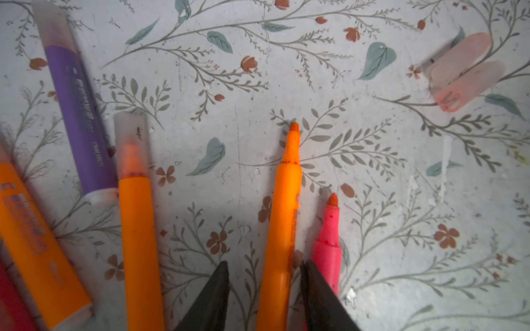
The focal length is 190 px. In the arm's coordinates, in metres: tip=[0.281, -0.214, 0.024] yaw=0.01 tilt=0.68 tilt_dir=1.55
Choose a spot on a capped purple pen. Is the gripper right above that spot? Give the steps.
Capped purple pen: at (80, 114)
Going straight down, the gripper lands at: (265, 269)
Offset right in the picture ~ -0.106 m
Offset up in the picture ~ 0.079 m
Picture right, in the arm's axes = (cos(yaw), sin(yaw)) = (cos(0.01), sin(0.01)) = (1.000, 0.010)
Picture up, in the arm's axes = (-sin(yaw), cos(yaw)) = (-0.010, 1.000)
Move = offset right * picture right + offset up * picture up = -0.106 * (1.000, 0.010) + 0.079 * (-0.010, 1.000) = (-0.107, 0.078) m
Goal = tip + move = (0.281, -0.214) + (-0.107, 0.078) = (0.174, -0.136) m
Distance to move = sqrt((-0.107)**2 + 0.078**2) = 0.132 m
Lined up (within 0.02 m)? 0.132 >= 0.02, so no
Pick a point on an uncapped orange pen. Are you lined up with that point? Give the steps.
Uncapped orange pen: at (283, 214)
Going straight down, the gripper lands at: (265, 269)
Offset right in the picture ~ 0.010 m
Offset up in the picture ~ 0.025 m
Picture right, in the arm's axes = (cos(yaw), sin(yaw)) = (cos(0.01), sin(0.01)) = (1.000, 0.010)
Picture up, in the arm's axes = (-sin(yaw), cos(yaw)) = (-0.010, 1.000)
Move = offset right * picture right + offset up * picture up = 0.010 * (1.000, 0.010) + 0.025 * (-0.010, 1.000) = (0.010, 0.025) m
Goal = tip + move = (0.281, -0.214) + (0.010, 0.025) = (0.291, -0.189) m
Distance to move = sqrt(0.010**2 + 0.025**2) = 0.027 m
Lined up (within 0.02 m)? 0.027 >= 0.02, so no
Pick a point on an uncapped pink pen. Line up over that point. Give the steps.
Uncapped pink pen: at (328, 238)
Going straight down, the gripper lands at: (265, 269)
Offset right in the picture ~ 0.034 m
Offset up in the picture ~ 0.014 m
Picture right, in the arm's axes = (cos(yaw), sin(yaw)) = (cos(0.01), sin(0.01)) = (1.000, 0.010)
Picture up, in the arm's axes = (-sin(yaw), cos(yaw)) = (-0.010, 1.000)
Move = offset right * picture right + offset up * picture up = 0.034 * (1.000, 0.010) + 0.014 * (-0.010, 1.000) = (0.034, 0.014) m
Goal = tip + move = (0.281, -0.214) + (0.034, 0.014) = (0.315, -0.200) m
Distance to move = sqrt(0.034**2 + 0.014**2) = 0.037 m
Already lined up (within 0.02 m)? 0.037 >= 0.02, so no
